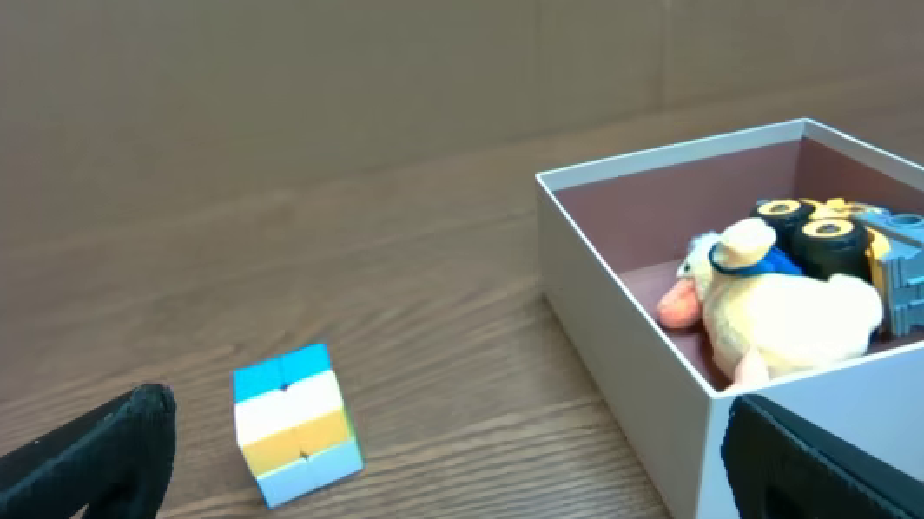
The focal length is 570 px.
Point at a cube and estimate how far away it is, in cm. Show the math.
Pixel: (296, 434)
Opposite edges: (269, 360), (314, 488)
Span in the image = √((314 − 269)² + (488 − 360)²) = 136 px
Physical span ≈ 6.6 cm
Depth = focal length × physical span ÷ span in the image = 570 × 6.6 ÷ 136 = 27.7 cm
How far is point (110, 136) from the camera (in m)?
0.55
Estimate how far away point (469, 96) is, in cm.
60.4
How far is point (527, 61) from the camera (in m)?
0.60
